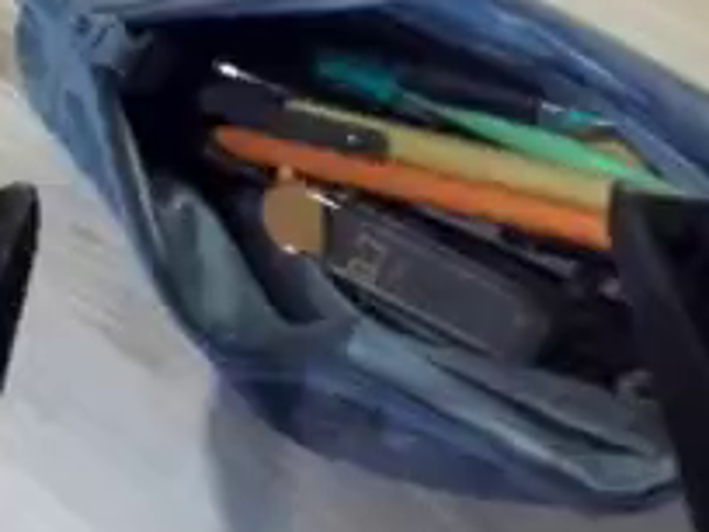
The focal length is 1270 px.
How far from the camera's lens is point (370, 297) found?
34.7 centimetres

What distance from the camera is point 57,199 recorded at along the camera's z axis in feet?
1.299

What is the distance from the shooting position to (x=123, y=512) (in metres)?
0.387

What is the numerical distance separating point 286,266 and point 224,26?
68 mm

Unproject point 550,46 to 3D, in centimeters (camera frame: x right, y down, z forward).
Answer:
(4.5, -5.0, 29.0)

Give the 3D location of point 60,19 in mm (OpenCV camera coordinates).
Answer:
(-75, -63, 316)

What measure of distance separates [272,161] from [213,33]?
0.039 meters

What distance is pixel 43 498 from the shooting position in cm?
39.1

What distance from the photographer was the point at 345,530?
0.378 meters

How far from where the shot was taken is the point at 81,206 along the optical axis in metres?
0.395

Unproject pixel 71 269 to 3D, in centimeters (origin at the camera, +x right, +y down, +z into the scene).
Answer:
(-8.8, 0.1, 39.4)

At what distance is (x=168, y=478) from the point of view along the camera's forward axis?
15.19 inches

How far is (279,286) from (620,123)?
98 mm

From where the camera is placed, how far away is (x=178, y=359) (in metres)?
0.388

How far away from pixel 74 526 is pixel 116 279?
0.074 metres

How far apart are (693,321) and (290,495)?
0.245 meters

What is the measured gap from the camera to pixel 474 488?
315mm
